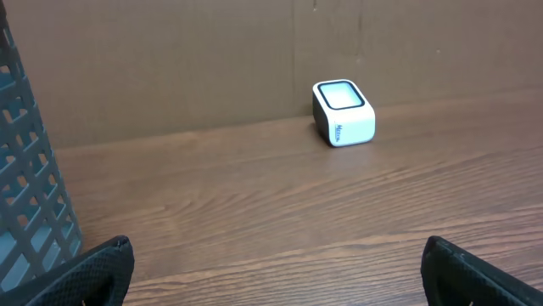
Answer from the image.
Query: Give the depth of the spot at 68,68 relative to the camera. Answer in a sentence.
Result: In camera coordinates, the spot at 68,68 has a depth of 535mm.
Query: Judging by depth only, is the spot at 284,144 nearer to the viewer than the spot at 16,186? Reply YES or NO.
Result: NO
Query: Which of these is closer to the viewer: the spot at 99,116 or the spot at 51,266? Answer in a sentence.
Result: Comparing the spot at 99,116 and the spot at 51,266, the smaller distance from the camera belongs to the spot at 51,266.
